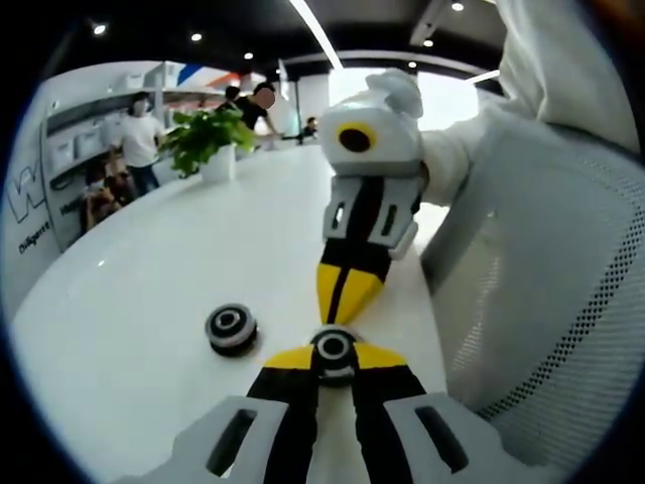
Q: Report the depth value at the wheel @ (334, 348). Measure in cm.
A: About 12cm.
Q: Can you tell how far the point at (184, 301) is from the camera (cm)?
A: About 18cm.
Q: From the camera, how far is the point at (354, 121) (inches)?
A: About 5in.
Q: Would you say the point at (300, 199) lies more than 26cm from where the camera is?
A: Yes.
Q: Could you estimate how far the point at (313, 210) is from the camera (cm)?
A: About 37cm.
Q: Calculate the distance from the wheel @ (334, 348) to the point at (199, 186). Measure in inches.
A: About 32in.
